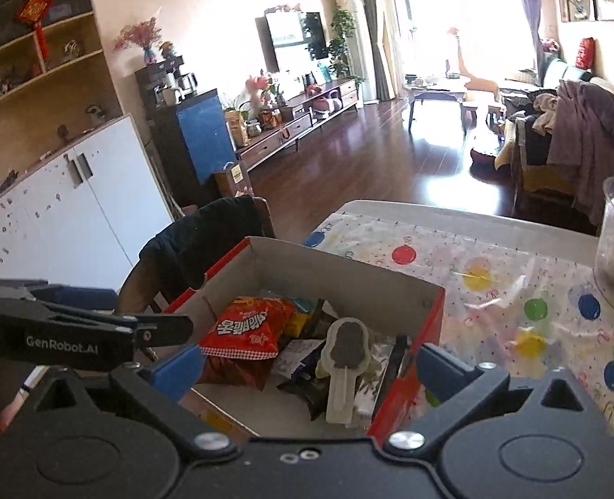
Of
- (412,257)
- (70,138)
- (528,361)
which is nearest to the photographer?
(528,361)

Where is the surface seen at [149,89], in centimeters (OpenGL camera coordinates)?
(-109.9, 113.7, -193.7)

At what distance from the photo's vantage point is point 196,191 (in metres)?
2.257

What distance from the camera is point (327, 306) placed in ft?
1.314

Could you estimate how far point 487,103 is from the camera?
3318 millimetres

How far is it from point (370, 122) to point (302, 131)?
107.8 centimetres

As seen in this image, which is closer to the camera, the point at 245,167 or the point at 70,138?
the point at 70,138

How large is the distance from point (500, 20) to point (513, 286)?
446.5cm

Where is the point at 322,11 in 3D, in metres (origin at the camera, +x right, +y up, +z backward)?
(0.191, 3.186, -3.574)

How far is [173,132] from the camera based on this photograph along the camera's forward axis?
2021mm

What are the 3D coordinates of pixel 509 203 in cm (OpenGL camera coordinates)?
(135.7, 32.7, -192.0)

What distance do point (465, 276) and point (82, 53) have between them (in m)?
2.280

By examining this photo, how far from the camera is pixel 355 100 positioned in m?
4.078

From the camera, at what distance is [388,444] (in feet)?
0.180

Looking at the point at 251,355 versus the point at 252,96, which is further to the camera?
the point at 252,96

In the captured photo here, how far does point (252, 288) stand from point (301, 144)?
124.98 inches

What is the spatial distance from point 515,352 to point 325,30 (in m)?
4.521

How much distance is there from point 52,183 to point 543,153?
8.648 ft

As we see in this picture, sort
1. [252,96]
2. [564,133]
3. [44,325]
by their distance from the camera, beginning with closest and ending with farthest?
[44,325] < [564,133] < [252,96]

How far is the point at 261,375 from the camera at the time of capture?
1.176 feet

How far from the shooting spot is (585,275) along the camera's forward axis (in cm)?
39.5

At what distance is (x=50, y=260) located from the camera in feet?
4.476

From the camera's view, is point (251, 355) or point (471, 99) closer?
point (251, 355)
